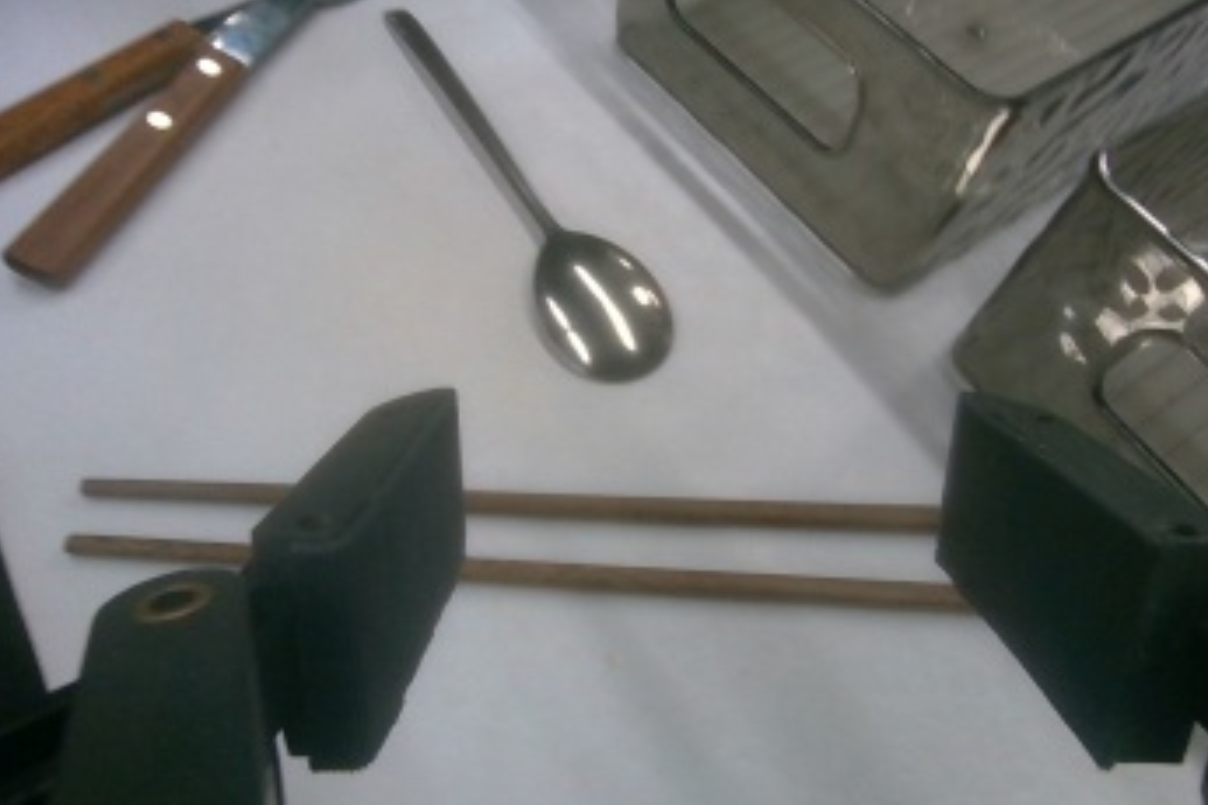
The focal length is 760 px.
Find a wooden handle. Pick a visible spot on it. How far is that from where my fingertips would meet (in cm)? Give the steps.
Where the fingertips would meet: pixel (692, 429), depth ≈ 11.2 cm
Wooden handle: pixel (64, 236), depth ≈ 21.7 cm
Ahead = object depth − fingertip depth = 21.7 − 11.2 = 10.5 cm
Right of the fingertips ≈ -17.2 cm
Down from the fingertips ≈ -4.9 cm
Distance = √(ahead² + right² + down²) = √(10.5² + (-17.2)² + (-4.9)²) = 20.7 cm
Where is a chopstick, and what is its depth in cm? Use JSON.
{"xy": [512, 572], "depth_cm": 18.9}
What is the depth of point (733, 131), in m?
0.256
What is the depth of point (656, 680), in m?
0.182
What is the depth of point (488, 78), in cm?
27.7
